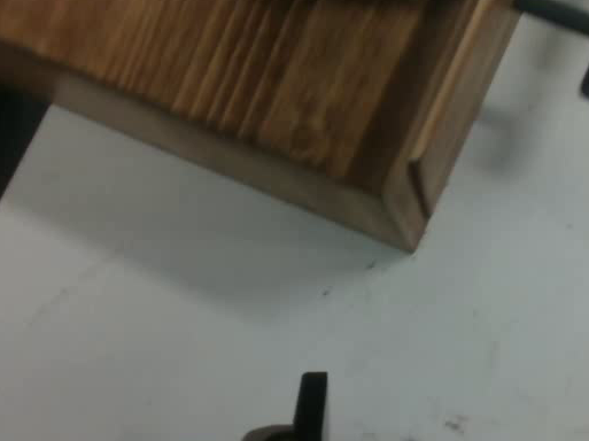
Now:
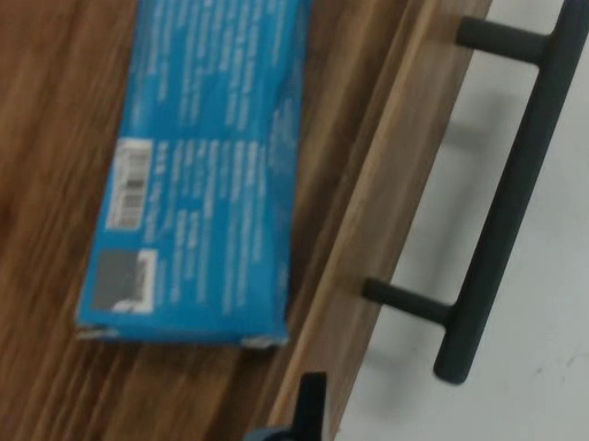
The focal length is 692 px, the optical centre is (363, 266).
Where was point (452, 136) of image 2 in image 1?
out of view
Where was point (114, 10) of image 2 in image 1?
out of view
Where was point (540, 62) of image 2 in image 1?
out of view
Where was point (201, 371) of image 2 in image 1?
[390, 5]
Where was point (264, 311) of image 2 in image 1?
out of view
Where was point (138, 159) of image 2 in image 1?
out of view
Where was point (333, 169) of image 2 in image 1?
out of view
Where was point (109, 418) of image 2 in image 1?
[291, 52]
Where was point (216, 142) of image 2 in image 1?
out of view
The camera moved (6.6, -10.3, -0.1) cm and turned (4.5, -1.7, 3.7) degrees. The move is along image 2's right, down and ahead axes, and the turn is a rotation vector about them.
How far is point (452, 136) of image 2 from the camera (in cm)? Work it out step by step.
In image 1: out of view, so can't triangulate
Estimated depth ≈ 38.4 cm
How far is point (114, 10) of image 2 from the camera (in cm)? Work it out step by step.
In image 1: out of view, so can't triangulate
Estimated depth ≈ 26.6 cm
